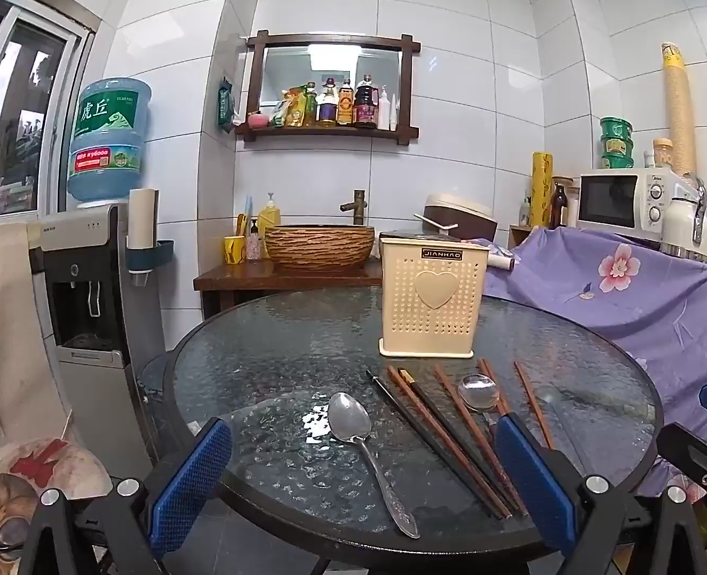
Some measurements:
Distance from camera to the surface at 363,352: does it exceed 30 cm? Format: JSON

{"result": true}

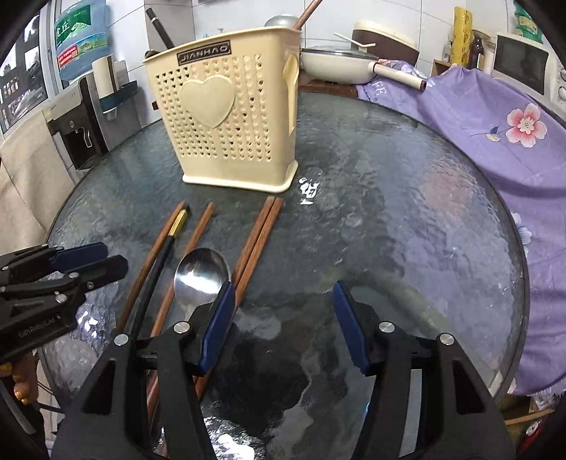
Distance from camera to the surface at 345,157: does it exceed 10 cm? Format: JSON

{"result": true}

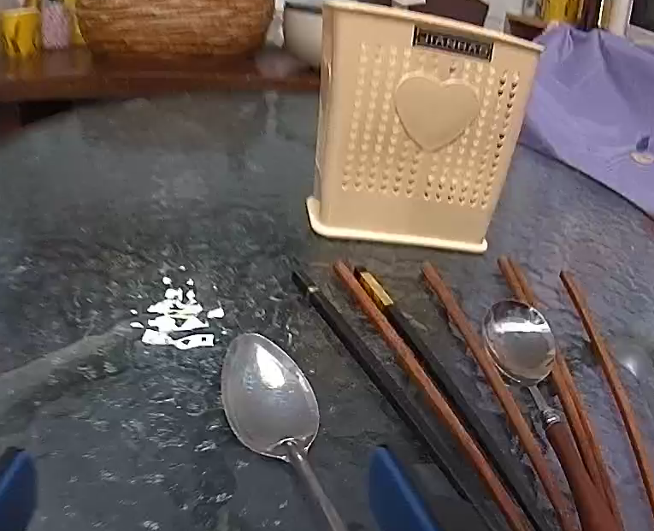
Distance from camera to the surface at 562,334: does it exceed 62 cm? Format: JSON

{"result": false}

